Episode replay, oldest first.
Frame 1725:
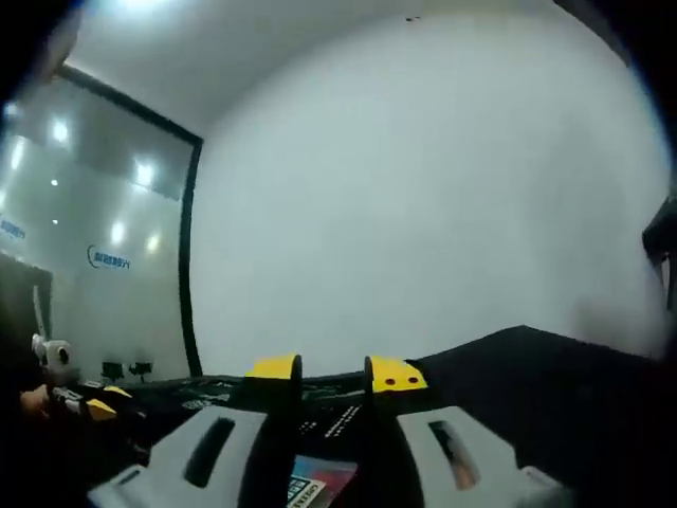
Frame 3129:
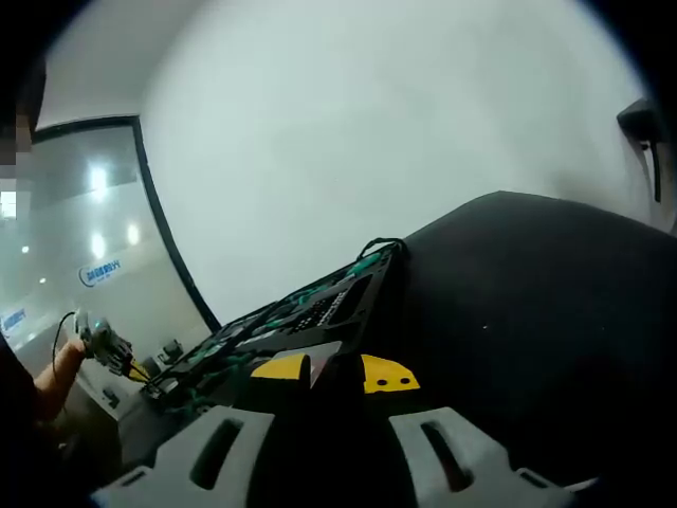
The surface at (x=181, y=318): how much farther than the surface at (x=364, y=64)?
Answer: Around 445 mm deeper.
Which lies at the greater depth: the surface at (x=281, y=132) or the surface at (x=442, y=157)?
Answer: I think the surface at (x=281, y=132).
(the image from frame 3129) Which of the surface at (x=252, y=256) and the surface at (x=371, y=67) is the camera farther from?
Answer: The surface at (x=252, y=256), I'd say.
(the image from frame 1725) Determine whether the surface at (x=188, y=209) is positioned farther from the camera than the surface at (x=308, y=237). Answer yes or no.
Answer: yes
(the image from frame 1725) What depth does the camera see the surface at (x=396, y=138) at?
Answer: The camera is 623 mm from the surface at (x=396, y=138).
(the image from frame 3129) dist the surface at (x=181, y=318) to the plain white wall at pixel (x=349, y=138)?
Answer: approx 1069 mm
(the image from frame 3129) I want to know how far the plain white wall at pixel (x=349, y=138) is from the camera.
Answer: That's 519 mm.
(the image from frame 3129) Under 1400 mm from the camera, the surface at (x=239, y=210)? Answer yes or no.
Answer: yes
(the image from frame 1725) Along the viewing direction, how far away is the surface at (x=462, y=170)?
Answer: It's roughly 517 mm from the lens.
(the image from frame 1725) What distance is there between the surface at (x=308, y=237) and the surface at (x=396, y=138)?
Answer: Just about 426 mm.
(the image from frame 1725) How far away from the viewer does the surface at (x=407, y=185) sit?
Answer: Estimated at 584 mm.
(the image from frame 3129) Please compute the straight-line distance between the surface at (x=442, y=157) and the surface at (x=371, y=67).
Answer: ~305 mm
